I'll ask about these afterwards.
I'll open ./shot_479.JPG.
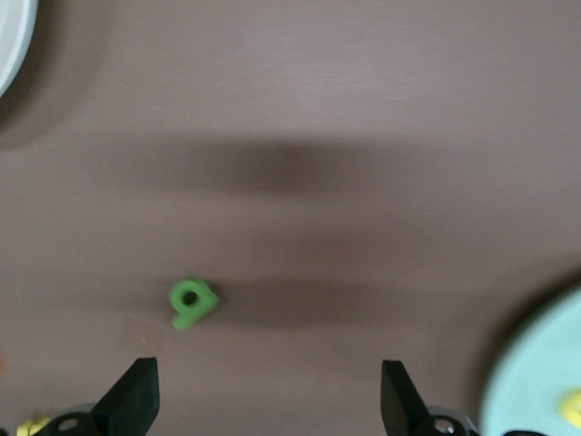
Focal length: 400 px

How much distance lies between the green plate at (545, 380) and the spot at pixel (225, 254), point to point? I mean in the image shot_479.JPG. 0.217 m
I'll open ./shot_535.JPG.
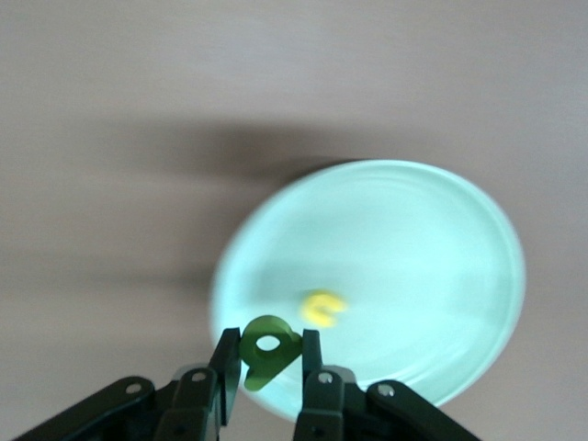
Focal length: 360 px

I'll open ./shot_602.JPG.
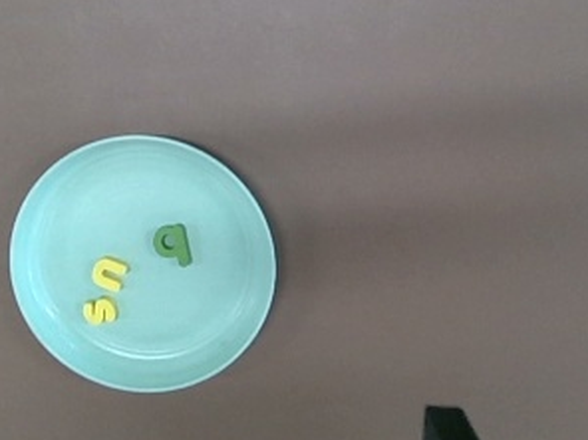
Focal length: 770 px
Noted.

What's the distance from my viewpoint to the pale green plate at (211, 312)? 0.595 m
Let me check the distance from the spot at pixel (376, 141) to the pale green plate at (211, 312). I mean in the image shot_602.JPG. 0.180 m
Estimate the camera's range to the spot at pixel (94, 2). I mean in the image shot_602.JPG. 0.544 m
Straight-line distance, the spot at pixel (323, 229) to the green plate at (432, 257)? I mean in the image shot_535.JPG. 0.078 m
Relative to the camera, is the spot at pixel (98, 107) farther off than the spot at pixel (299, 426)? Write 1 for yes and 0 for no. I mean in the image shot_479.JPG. 0
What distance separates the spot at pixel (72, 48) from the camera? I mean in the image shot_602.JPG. 0.553 m
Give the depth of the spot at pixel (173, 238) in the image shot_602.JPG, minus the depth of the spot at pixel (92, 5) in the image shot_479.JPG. 0.360 m
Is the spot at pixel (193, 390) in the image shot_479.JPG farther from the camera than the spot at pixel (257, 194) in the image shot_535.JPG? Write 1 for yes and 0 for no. 1
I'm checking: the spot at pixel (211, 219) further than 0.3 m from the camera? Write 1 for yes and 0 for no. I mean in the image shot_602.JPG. 1
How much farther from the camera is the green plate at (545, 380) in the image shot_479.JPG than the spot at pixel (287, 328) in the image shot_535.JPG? 0.093 m
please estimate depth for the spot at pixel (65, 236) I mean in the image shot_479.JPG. 0.256 m
